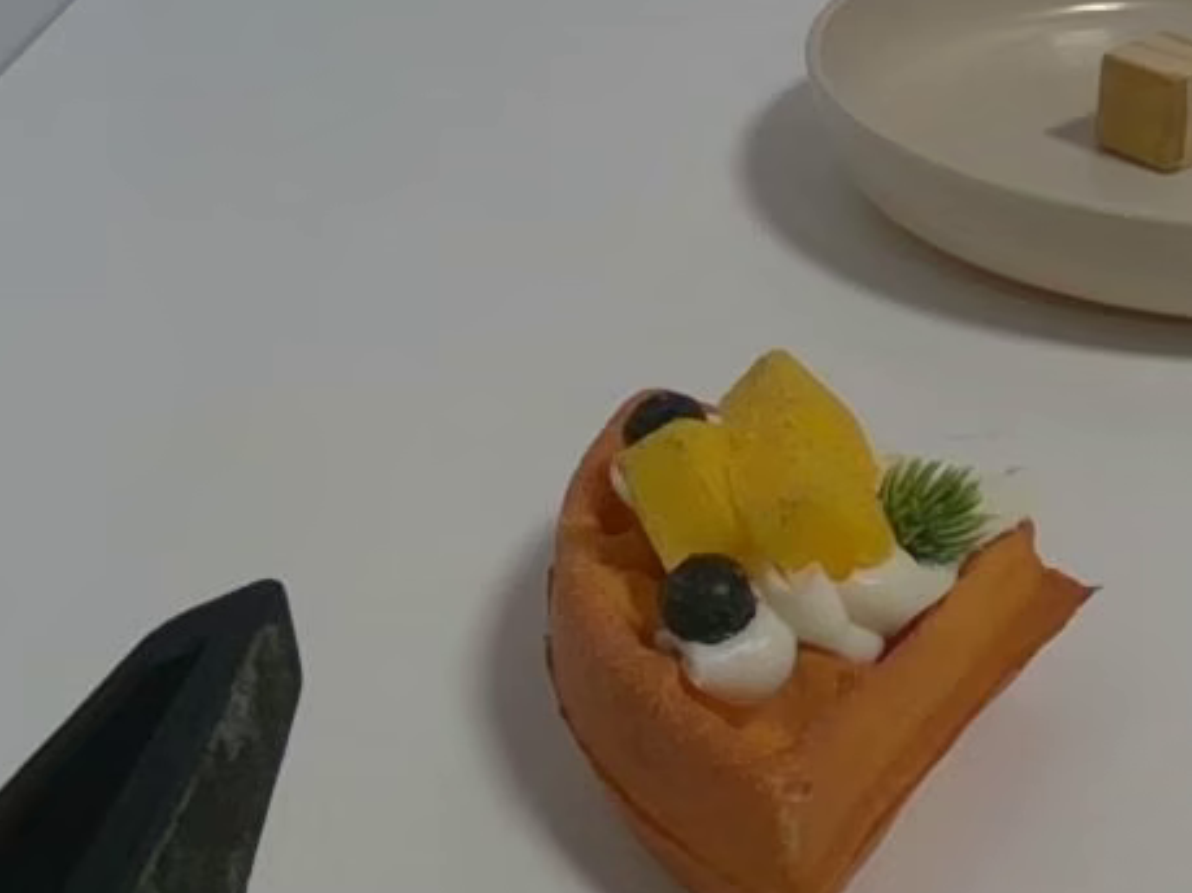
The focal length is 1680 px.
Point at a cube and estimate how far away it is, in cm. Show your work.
Position in the image: (1169, 102)
Endpoints: (1156, 169), (1176, 38)
Apparent size = sqrt((1176 - 1156)^2 + (169 - 38)^2) = 133 px
Real size ≈ 3.3 cm
Depth = focal length * real size / apparent size = 1680 * 3.3 / 133 = 41.7 cm
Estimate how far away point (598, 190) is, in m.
0.436
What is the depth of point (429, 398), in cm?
35.6
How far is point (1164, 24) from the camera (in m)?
0.496
